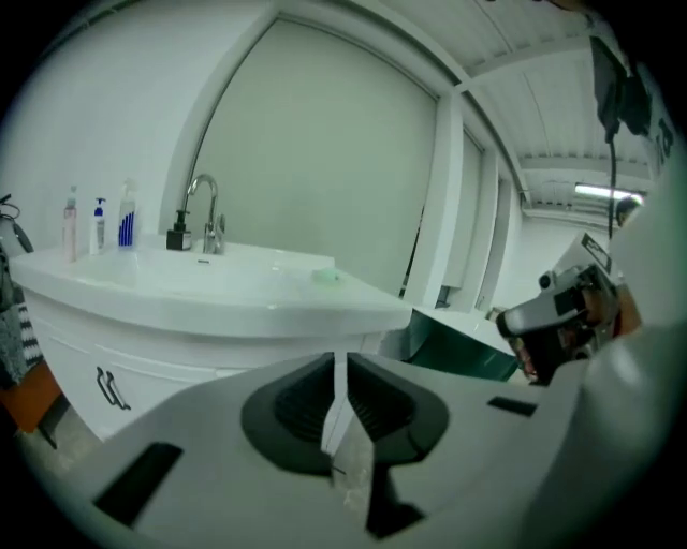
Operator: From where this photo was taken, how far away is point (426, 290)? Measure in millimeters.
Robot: 1149 mm
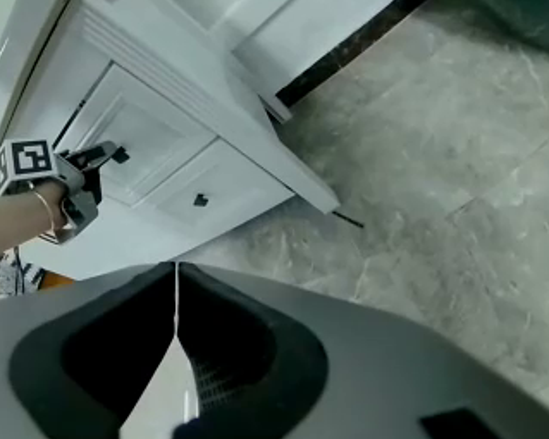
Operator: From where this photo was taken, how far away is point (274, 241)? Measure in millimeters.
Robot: 808 mm
